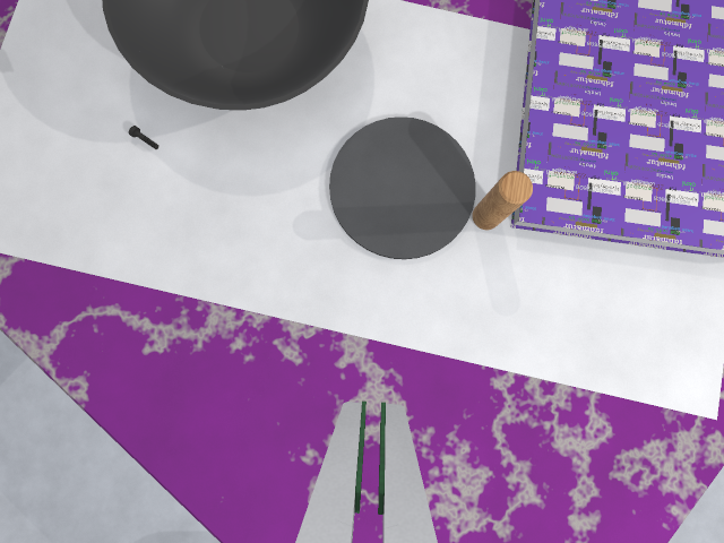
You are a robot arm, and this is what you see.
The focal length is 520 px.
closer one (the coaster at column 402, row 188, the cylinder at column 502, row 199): the cylinder
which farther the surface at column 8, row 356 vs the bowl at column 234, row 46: the surface at column 8, row 356
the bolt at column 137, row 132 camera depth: 0.354 meters
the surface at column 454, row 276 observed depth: 0.350 meters
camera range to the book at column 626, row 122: 0.351 meters
